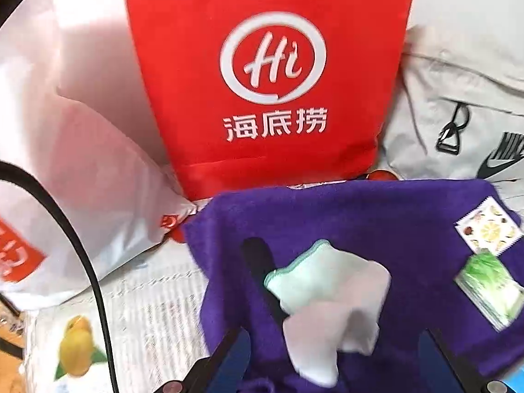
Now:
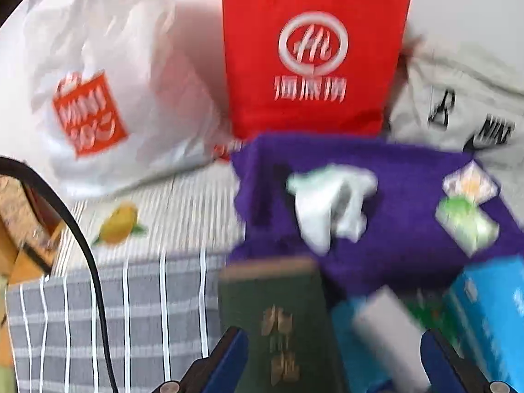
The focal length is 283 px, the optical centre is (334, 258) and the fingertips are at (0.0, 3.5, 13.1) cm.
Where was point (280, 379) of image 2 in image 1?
out of view
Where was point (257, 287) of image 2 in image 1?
out of view
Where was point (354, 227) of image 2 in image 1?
[366, 344]
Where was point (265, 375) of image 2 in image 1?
out of view
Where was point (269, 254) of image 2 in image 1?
out of view
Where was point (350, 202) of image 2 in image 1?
[359, 318]
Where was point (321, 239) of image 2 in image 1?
[327, 374]
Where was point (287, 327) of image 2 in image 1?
out of view
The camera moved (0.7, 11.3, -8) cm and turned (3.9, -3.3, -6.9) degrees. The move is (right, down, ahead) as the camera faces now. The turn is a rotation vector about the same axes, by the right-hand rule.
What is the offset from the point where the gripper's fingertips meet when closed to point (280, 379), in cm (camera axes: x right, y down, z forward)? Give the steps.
Same point in image 1: out of view, so can't triangulate
Depth by eye ≈ 16.4 cm
Right of the camera ≈ -3.4 cm
Down from the camera ≈ 7.6 cm
Offset = (right, down, depth) − fingertips = (-3.4, 7.6, 16.4) − (0.0, 3.5, 13.1) = (-3.4, 4.1, 3.3) cm
Between the fingers? no
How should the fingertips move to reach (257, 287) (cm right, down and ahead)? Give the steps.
Same point in image 1: out of view, so can't triangulate
Depth by eye ≈ 19.7 cm
Right of the camera ≈ -5.5 cm
Down from the camera ≈ 2.1 cm
Offset = (right, down, depth) − fingertips = (-5.5, 2.1, 19.7) − (0.0, 3.5, 13.1) = (-5.5, -1.4, 6.6) cm
Between the fingers? no
